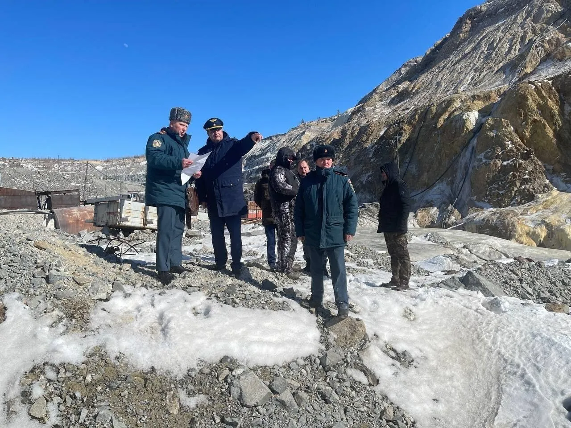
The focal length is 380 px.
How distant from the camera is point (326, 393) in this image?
109 inches

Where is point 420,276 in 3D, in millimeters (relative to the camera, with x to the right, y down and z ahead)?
(2108, 969, 5969)

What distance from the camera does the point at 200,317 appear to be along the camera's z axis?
3266 mm

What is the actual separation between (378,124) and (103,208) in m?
21.1

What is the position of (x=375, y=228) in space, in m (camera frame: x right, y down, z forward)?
(3.09, 0.50, 13.17)

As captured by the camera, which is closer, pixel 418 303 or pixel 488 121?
pixel 418 303

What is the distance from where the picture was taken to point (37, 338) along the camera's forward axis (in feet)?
9.00

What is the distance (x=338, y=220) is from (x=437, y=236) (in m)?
7.00

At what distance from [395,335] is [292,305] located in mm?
1018

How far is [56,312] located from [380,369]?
264 cm

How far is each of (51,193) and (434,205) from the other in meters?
17.6

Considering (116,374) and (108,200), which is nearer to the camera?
(116,374)

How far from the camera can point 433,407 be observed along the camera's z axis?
2857mm

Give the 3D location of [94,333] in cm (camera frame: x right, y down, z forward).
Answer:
(-143, 90, 288)

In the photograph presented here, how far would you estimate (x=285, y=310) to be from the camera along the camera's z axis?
12.1 feet

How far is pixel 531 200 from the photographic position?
14.7 m

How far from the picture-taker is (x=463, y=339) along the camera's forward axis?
3.60 metres

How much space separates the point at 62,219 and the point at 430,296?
9817 mm

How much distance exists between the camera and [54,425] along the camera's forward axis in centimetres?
218

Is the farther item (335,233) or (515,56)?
(515,56)

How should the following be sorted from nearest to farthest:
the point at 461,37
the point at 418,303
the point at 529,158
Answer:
the point at 418,303 < the point at 529,158 < the point at 461,37

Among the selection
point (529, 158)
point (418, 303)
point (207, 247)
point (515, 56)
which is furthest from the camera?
point (515, 56)

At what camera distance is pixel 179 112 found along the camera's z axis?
13.6ft
